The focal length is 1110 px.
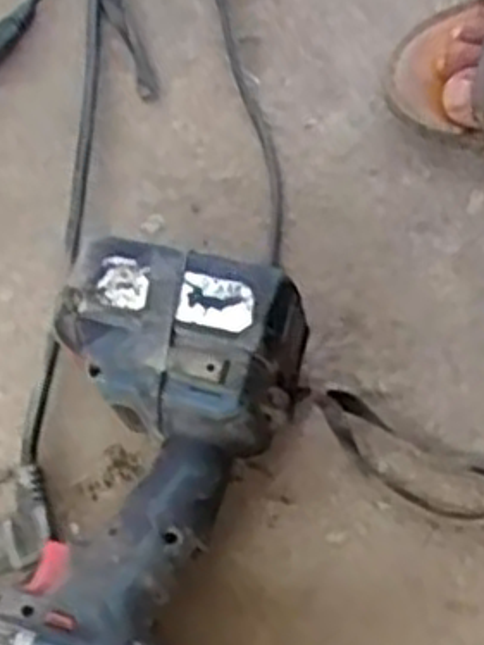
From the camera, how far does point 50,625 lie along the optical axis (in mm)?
478

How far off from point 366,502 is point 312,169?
0.616 ft

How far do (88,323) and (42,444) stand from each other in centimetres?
7.7

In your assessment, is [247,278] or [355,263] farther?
[355,263]

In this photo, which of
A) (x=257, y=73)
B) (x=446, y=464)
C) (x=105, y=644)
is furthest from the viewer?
(x=257, y=73)

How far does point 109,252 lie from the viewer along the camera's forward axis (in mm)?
516

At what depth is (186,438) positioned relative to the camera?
500mm

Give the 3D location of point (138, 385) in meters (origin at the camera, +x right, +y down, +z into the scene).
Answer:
(-0.047, 0.028, 0.497)

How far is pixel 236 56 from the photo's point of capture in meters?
0.633

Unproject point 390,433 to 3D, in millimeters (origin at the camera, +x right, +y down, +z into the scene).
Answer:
(74, 55, 551)

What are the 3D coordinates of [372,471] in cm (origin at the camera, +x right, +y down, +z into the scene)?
(6.4, 7.3, 54.0)

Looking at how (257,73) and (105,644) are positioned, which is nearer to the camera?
(105,644)

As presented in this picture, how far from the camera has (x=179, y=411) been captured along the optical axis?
49.7 cm

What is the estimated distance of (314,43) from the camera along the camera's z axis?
2.101 ft

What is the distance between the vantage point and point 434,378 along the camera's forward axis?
56.7 cm

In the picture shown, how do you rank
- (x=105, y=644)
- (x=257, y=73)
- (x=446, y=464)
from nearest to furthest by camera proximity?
(x=105, y=644) → (x=446, y=464) → (x=257, y=73)

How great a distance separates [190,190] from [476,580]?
0.254 m

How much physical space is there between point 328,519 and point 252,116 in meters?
0.228

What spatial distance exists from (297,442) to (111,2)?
0.900 feet

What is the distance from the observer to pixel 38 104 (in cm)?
62.3

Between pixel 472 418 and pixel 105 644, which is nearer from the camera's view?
pixel 105 644

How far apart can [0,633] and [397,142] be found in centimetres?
33.1

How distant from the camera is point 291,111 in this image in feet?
2.050
